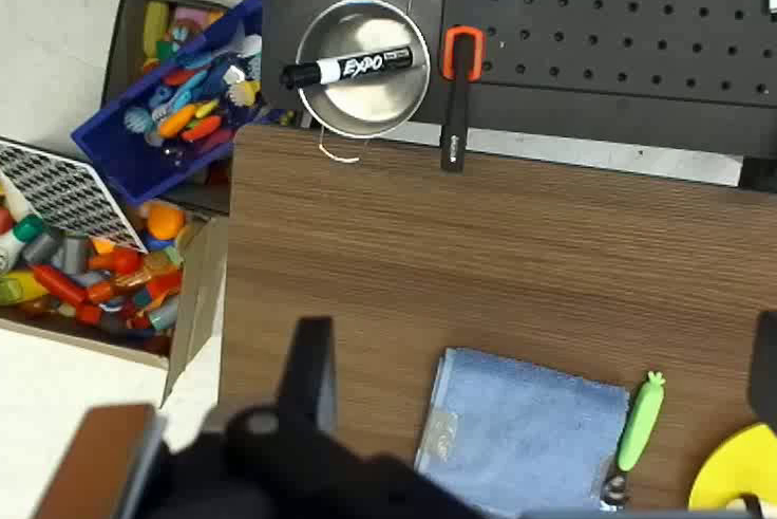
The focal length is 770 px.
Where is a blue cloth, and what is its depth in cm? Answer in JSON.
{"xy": [524, 428], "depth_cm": 69.8}
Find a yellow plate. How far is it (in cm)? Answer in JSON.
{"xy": [754, 467], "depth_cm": 71.1}
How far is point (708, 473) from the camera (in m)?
0.712
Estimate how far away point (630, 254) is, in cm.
67.4
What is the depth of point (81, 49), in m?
1.363
